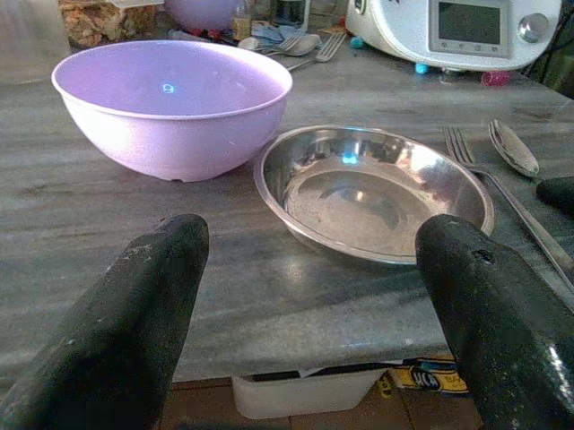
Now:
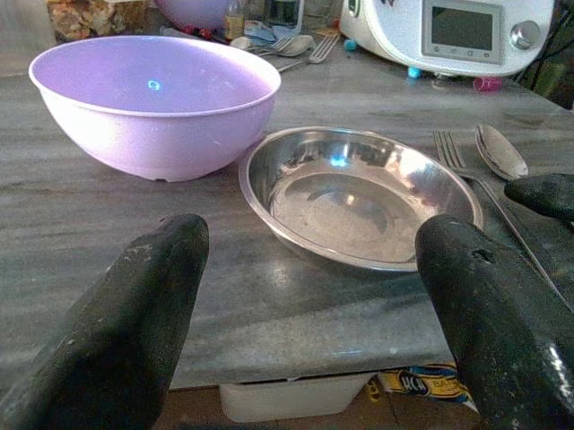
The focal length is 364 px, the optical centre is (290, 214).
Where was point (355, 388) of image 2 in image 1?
[367, 384]
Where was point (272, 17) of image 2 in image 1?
[278, 17]
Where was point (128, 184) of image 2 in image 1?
[146, 184]
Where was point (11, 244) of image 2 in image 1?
[39, 244]
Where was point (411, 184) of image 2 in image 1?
[422, 180]
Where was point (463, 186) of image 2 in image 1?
[473, 181]
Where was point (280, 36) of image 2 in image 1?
[287, 35]
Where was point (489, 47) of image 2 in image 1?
[496, 41]
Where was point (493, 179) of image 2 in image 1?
[506, 173]
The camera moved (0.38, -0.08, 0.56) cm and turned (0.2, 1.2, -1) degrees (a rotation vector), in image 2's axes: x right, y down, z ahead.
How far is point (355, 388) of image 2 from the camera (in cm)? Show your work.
Same point in image 1: (367, 384)
Lens distortion: small
With the camera's turn undone = (367, 384) rotated by (-0.2, -1.2, 1) degrees = (356, 386)
Parallax in y = 386 - 388 = -2 px, too small to triangulate
Depth by eye ≈ 72.4 cm
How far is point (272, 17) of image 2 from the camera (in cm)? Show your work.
Same point in image 1: (278, 17)
Lens distortion: small
With the camera's turn undone = (278, 17) rotated by (-0.2, -1.2, 1) degrees = (274, 18)
Parallax in x = 274 - 272 = 2 px, too small to triangulate
Depth by eye ≈ 57.4 cm
